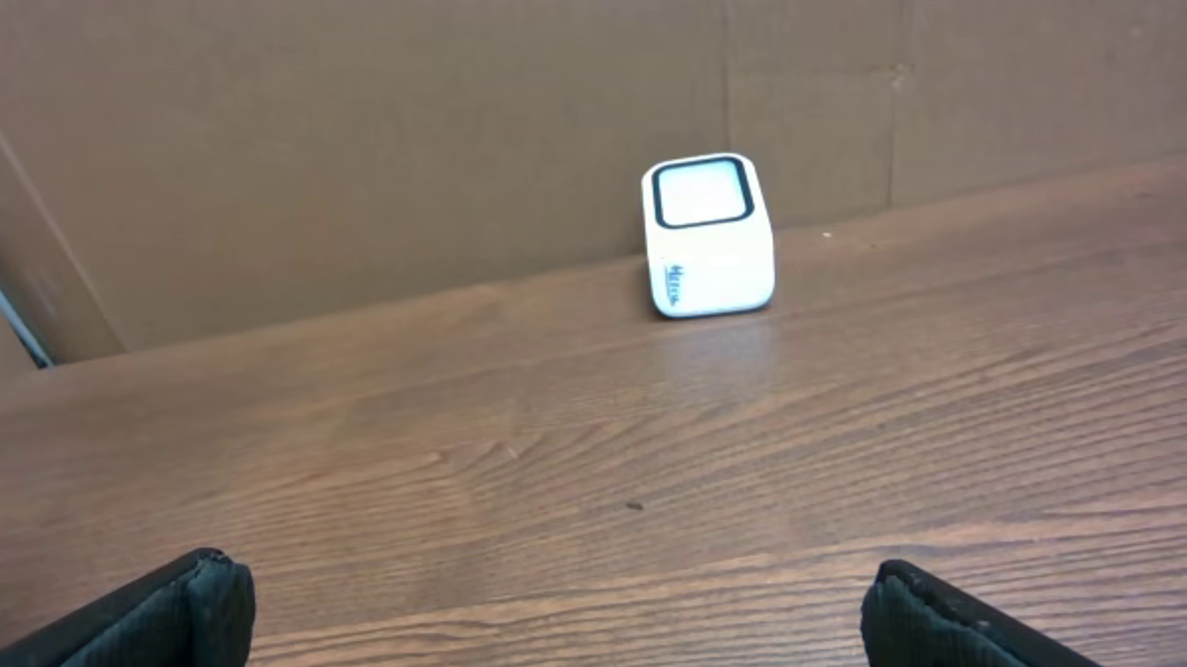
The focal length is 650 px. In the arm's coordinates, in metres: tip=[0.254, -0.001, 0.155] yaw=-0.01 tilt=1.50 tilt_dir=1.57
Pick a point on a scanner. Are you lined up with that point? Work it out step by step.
Scanner: at (710, 235)
Spot straight below the gripper: below the picture
Error right in the picture ~ 0.099 m
Error up in the picture ~ 0.387 m
Picture right, in the arm's axes = (cos(yaw), sin(yaw)) = (cos(-0.01), sin(-0.01)) = (1.000, -0.010)
Picture up, in the arm's axes = (-sin(yaw), cos(yaw)) = (0.010, 1.000)
Move = error right * picture right + error up * picture up = 0.099 * (1.000, -0.010) + 0.387 * (0.010, 1.000) = (0.103, 0.386) m
Target = tip + move = (0.254, -0.001) + (0.103, 0.386) = (0.357, 0.385) m
Distance to move = sqrt(0.103**2 + 0.386**2) = 0.400 m
Lined up (within 0.02 m)? 0.400 >= 0.02, so no
